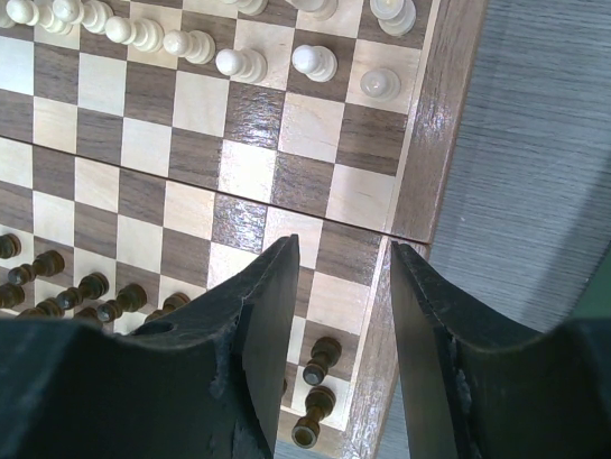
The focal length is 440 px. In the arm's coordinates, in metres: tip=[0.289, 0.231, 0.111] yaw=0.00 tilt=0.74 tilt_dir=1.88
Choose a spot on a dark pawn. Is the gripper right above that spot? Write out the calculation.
Dark pawn: pixel (327, 350)
Where the gripper would land: (381, 212)
Gap right in the picture ≈ -0.027 m
Gap up in the picture ≈ -0.076 m
Picture right, in the arm's axes = (cos(yaw), sin(yaw)) = (cos(0.00), sin(0.00)) = (1.000, 0.000)
Picture up, in the arm's axes = (-sin(yaw), cos(yaw)) = (0.000, 1.000)
Move = gap right · picture right + gap up · picture up = -0.027 · (1.000, 0.000) + (-0.076) · (0.000, 1.000) = (-0.027, -0.076) m
New position = tip + move = (0.289, 0.231) + (-0.027, -0.076) = (0.262, 0.155) m
Length of the move = √((-0.027)² + (-0.076)²) = 0.081 m
Lined up (within 0.02 m)? 0.081 ≥ 0.02, so no
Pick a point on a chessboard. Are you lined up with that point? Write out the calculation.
Chessboard: pixel (150, 166)
Where the gripper would land: (381, 212)
Gap right in the picture ≈ -0.129 m
Gap up in the picture ≈ 0.018 m
Picture right, in the arm's axes = (cos(yaw), sin(yaw)) = (cos(0.00), sin(0.00)) = (1.000, 0.000)
Picture up, in the arm's axes = (-sin(yaw), cos(yaw)) = (0.000, 1.000)
Move = gap right · picture right + gap up · picture up = -0.129 · (1.000, 0.000) + 0.018 · (0.000, 1.000) = (-0.129, 0.018) m
New position = tip + move = (0.289, 0.231) + (-0.129, 0.018) = (0.160, 0.249) m
Length of the move = √((-0.129)² + 0.018²) = 0.130 m
Lined up (within 0.02 m)? 0.130 ≥ 0.02, so no
